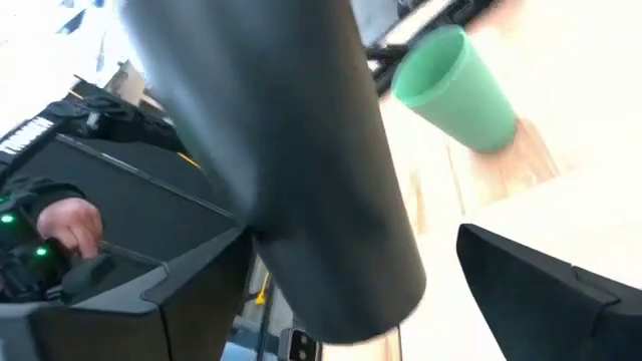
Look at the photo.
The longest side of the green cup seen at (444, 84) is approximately 5.4 in.
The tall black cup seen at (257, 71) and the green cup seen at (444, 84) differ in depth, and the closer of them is the tall black cup.
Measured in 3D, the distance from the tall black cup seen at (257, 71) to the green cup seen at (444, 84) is 9.4 in.
